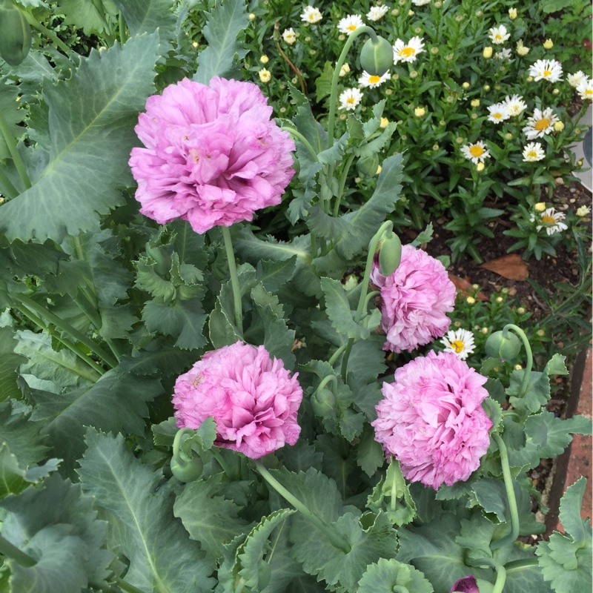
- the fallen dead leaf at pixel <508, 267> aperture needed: 3.0 cm
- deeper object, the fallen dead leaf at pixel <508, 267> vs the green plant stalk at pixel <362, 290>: the fallen dead leaf
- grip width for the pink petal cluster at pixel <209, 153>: 9.1 cm
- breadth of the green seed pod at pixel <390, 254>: 1.4 cm
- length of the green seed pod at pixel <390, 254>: 2.7 cm
